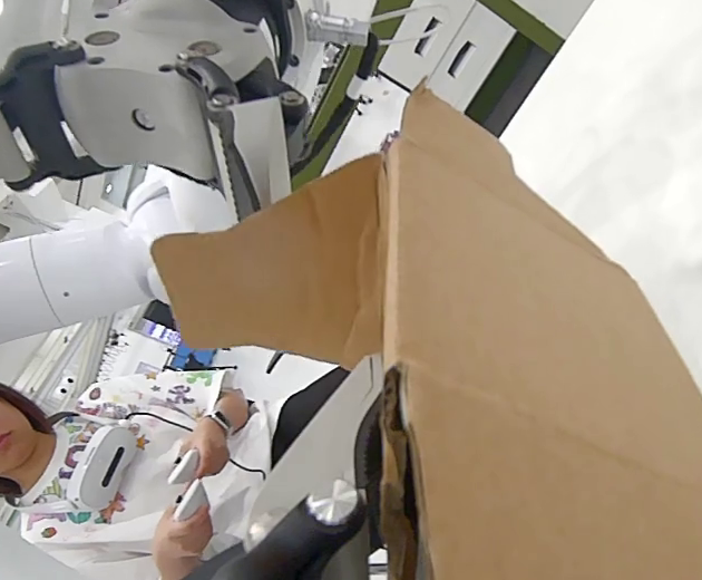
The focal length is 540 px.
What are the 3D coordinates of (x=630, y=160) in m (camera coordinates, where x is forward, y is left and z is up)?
(0.363, -0.196, 0.094)

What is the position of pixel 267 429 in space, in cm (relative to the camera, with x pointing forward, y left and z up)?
(99.8, 15.7, -25.7)

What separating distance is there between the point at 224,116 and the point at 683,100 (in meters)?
0.312

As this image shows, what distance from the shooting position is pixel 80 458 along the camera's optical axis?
931 millimetres

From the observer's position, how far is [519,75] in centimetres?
106.4

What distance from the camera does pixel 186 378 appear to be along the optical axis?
112.5cm

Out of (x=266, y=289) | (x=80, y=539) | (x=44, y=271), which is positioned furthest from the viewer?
(x=80, y=539)

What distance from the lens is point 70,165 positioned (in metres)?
0.215

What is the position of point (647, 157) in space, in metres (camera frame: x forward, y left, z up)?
(0.344, -0.199, 0.091)

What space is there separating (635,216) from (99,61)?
30.5 centimetres

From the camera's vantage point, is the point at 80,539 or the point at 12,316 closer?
the point at 12,316

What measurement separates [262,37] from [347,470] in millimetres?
175

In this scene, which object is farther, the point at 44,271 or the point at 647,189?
the point at 44,271

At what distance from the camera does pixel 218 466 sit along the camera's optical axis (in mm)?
922

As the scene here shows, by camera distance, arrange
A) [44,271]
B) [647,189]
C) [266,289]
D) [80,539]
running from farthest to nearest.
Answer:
[80,539], [44,271], [647,189], [266,289]

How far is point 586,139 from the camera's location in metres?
0.427

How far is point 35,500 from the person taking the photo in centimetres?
92.2

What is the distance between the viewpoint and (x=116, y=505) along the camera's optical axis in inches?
36.04

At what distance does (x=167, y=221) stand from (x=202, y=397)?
2.137ft

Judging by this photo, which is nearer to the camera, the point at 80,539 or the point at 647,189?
the point at 647,189

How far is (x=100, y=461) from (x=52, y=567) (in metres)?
0.504

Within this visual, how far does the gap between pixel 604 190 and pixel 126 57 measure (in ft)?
1.042

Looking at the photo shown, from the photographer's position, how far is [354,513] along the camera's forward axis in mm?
79
